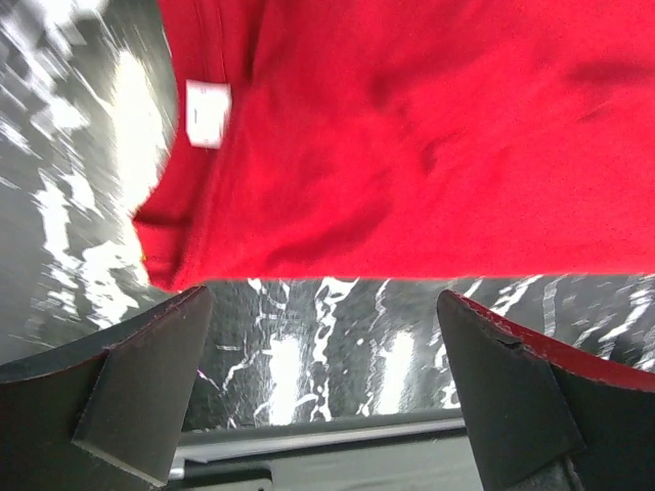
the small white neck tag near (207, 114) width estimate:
2.2 cm
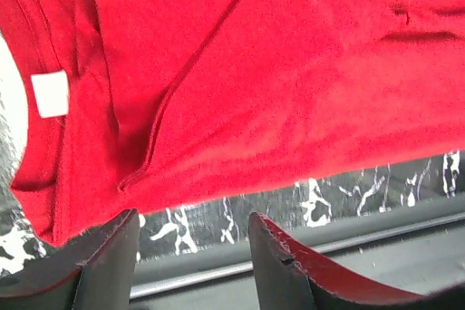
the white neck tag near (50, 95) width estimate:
2.0 cm
